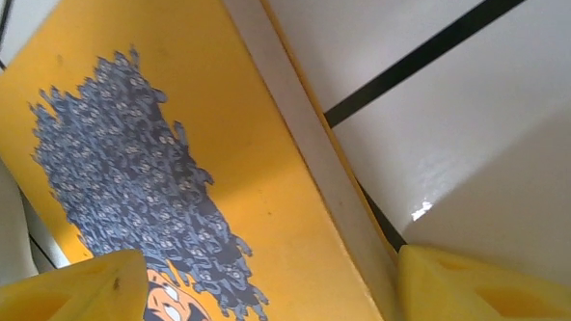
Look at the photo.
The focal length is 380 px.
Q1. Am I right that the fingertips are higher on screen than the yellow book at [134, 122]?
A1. No

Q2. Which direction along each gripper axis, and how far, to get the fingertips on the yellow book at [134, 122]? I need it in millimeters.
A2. Left 36 millimeters / up 28 millimeters / forward 24 millimeters

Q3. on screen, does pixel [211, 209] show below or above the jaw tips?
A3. Above

